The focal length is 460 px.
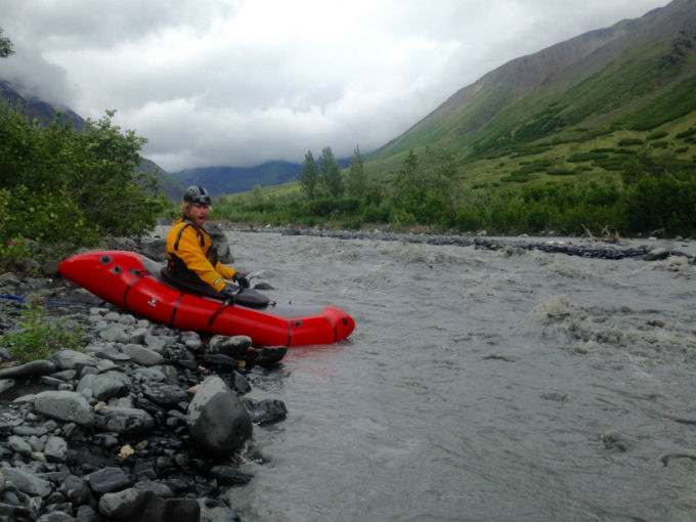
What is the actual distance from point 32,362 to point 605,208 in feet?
86.2

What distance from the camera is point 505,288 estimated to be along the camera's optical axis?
12.6m

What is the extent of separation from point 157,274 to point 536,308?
771cm

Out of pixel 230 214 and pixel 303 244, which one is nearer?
pixel 303 244

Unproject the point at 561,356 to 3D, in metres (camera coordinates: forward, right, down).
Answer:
(7.19, 3.35, 1.50)

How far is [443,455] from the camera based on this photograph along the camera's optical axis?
14.4 feet

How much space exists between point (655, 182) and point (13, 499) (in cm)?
2550

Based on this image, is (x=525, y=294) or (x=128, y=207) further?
(x=128, y=207)

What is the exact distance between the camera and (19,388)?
4.23m

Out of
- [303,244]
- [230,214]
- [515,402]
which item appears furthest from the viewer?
[230,214]

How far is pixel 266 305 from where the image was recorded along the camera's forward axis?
8133 millimetres

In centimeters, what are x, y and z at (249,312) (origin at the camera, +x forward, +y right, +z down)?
(769, -166, 87)

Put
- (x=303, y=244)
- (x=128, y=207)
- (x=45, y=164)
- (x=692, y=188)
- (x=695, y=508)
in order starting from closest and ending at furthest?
(x=695, y=508), (x=45, y=164), (x=128, y=207), (x=692, y=188), (x=303, y=244)

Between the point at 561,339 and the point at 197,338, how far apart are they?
6.13 m

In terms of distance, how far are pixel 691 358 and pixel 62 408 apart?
800 centimetres

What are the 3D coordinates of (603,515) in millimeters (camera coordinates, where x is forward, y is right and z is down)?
(3475, 1938, 1930)

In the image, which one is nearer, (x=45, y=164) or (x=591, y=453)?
(x=591, y=453)

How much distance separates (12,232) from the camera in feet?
29.3

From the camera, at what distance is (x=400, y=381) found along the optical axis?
639 centimetres

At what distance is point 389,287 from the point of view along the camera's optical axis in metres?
13.6

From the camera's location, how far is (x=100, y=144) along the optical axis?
59.1ft

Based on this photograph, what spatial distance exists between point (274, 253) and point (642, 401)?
753 inches

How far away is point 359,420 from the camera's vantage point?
517 cm
